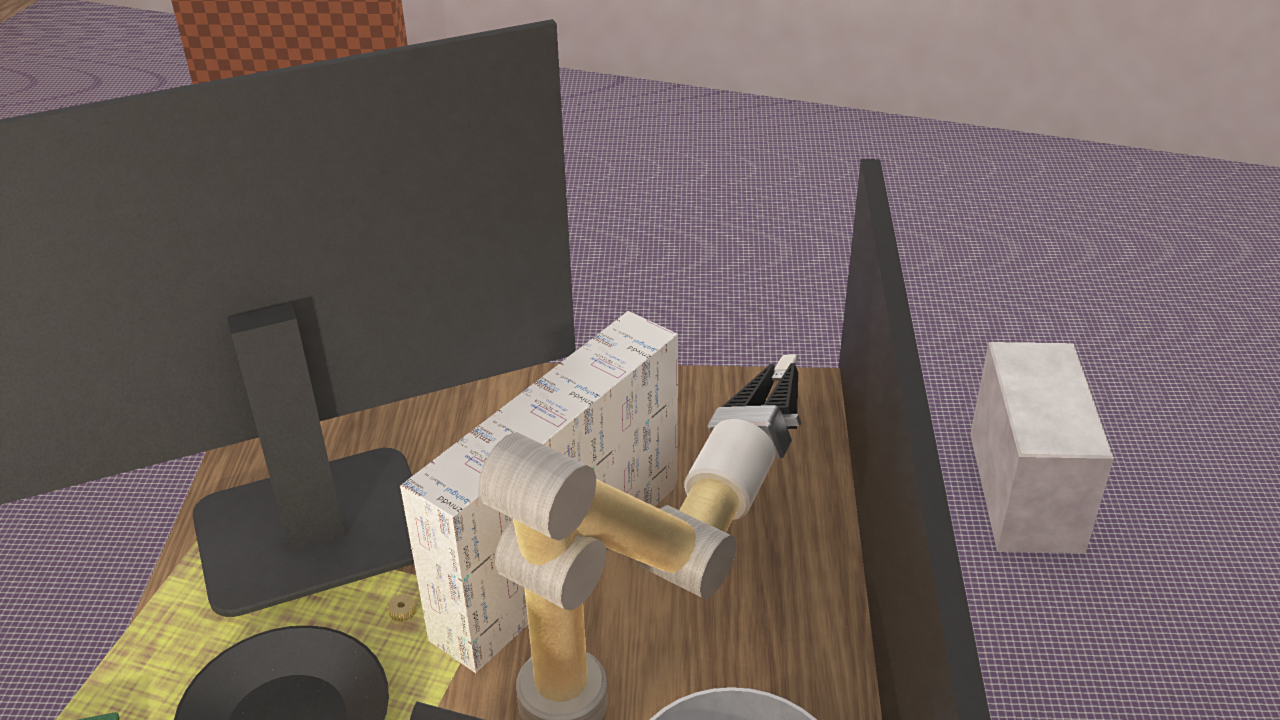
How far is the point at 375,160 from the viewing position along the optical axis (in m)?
1.078

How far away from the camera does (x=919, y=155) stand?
3.494m

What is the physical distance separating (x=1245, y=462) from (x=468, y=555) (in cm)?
199.5

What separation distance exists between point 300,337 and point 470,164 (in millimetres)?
210

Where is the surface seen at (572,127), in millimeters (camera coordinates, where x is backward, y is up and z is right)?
(-3640, 655, -190)

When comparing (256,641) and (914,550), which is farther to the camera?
(256,641)

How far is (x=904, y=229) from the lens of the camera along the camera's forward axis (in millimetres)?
3214

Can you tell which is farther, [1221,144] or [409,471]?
[1221,144]

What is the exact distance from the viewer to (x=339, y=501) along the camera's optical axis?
1.316 metres

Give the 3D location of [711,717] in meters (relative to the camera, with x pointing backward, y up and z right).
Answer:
(-1.046, -0.289, 0.058)

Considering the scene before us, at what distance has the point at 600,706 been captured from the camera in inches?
43.42

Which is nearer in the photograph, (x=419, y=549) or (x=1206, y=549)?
(x=419, y=549)

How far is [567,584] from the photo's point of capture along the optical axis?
3.218ft

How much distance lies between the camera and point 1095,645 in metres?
2.210

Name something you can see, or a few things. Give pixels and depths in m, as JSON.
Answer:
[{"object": "box", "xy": [570, 415], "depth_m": 1.126}, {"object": "USB stick", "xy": [783, 366], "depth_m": 1.294}]

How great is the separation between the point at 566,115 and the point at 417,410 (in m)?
2.379

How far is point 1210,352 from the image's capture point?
9.257 ft

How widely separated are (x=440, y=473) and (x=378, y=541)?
0.236 meters
